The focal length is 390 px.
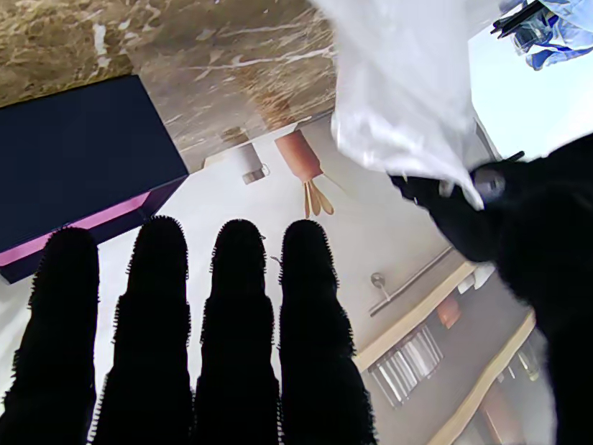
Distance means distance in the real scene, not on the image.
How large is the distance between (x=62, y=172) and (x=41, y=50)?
0.06m

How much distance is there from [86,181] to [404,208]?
2.471 feet

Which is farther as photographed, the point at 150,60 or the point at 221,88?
the point at 221,88

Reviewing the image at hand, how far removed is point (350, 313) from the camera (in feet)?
2.44

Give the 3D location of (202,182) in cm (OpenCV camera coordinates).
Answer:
(-16.6, -6.9, 67.0)

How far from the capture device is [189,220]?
641 mm

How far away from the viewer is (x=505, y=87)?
1133 mm

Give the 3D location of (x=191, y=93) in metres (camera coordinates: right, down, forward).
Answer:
(-0.089, -0.109, 0.323)

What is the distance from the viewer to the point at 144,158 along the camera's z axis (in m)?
0.23

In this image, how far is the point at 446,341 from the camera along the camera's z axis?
0.84 m

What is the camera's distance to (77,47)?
189mm

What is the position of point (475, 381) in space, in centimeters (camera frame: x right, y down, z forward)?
(36.0, 32.6, 86.4)

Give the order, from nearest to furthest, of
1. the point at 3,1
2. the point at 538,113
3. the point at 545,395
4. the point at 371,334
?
the point at 3,1 < the point at 371,334 < the point at 545,395 < the point at 538,113

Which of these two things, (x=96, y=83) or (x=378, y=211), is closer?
(x=96, y=83)

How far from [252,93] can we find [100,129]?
0.22 metres

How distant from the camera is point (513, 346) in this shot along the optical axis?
0.95 meters

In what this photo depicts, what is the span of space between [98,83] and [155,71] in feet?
0.14

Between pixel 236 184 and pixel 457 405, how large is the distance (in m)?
0.61

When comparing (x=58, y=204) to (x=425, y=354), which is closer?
(x=58, y=204)

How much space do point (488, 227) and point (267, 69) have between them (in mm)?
236

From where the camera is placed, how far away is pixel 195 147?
19.49 inches

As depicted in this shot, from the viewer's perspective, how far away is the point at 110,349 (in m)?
0.53

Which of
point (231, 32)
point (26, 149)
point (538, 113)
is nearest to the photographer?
point (26, 149)
